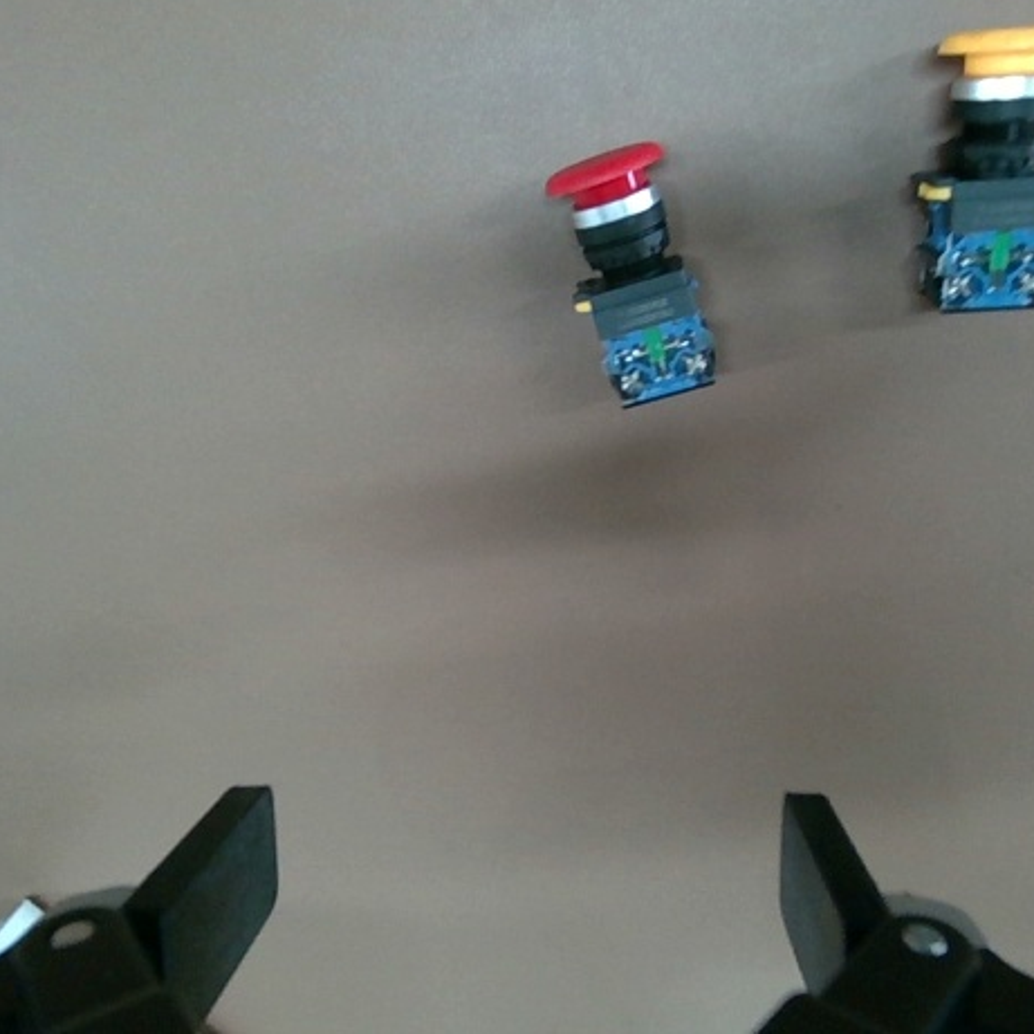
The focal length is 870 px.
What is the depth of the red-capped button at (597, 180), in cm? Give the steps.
Actual span: about 3.5 cm
Endpoints: (550, 196), (658, 160)
Span in pixels = sqrt((658 - 550)^2 + (196 - 160)^2) = 114 px
Depth = focal length * actual span / span in pixels = 870 * 3.5 / 114 = 26.7 cm
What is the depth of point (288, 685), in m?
0.381
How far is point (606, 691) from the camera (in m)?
0.369
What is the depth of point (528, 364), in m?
0.315
